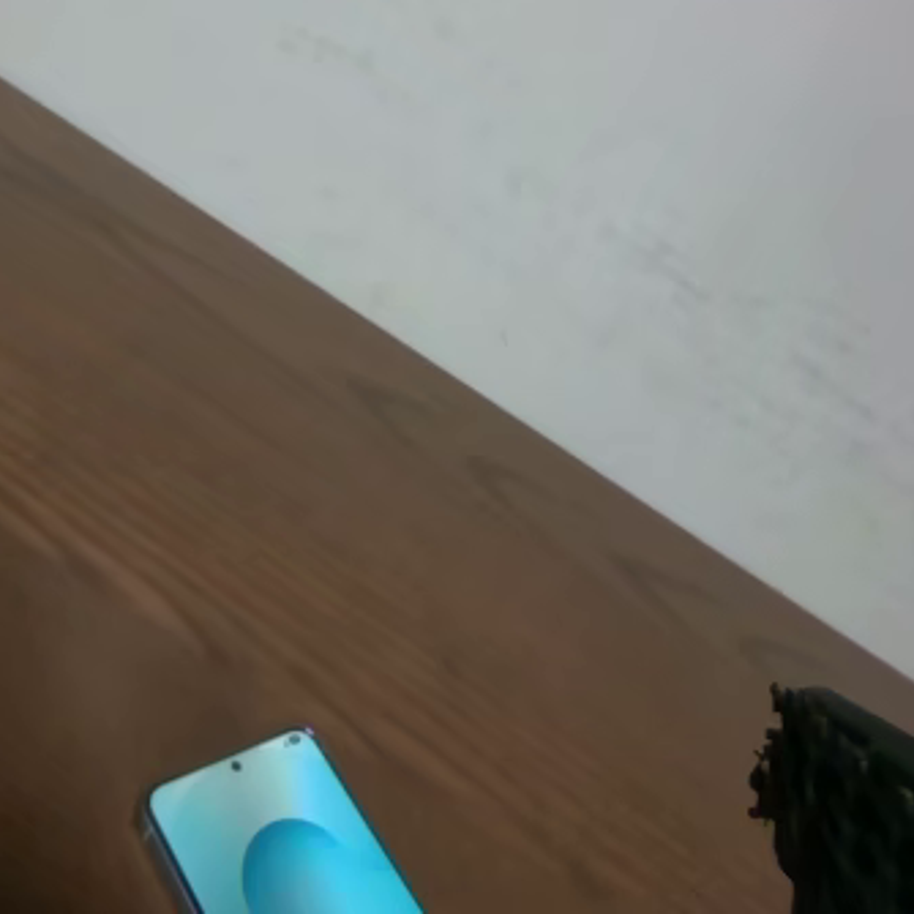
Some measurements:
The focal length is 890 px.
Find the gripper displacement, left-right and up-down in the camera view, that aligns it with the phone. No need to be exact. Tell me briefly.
Approximately 0.03 m left and 0.15 m down.
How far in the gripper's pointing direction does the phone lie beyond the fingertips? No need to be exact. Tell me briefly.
Around 0.11 m forward.
